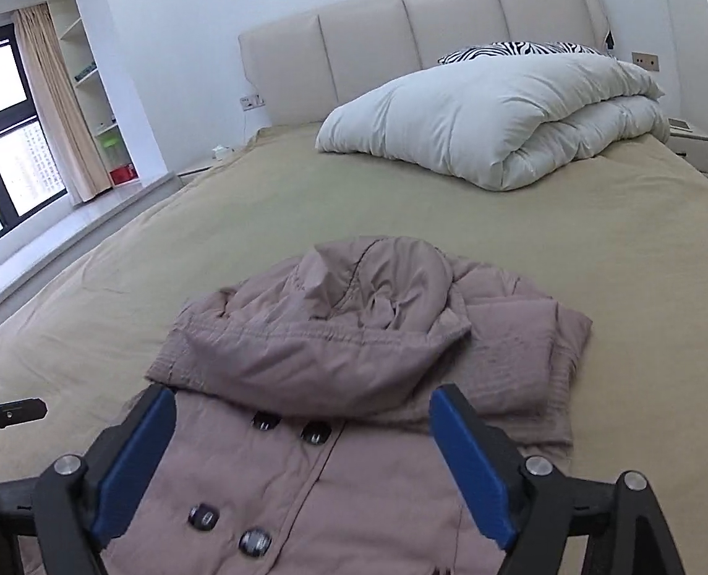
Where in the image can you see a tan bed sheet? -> (360, 215)
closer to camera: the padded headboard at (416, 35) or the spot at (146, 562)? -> The spot at (146, 562)
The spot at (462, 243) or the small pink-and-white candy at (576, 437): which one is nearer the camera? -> Not in view
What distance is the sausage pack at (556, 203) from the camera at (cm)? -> Not in this picture
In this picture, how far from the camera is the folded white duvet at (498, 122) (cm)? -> 66.0 cm
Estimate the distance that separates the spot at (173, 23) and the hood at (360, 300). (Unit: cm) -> 241.8 cm
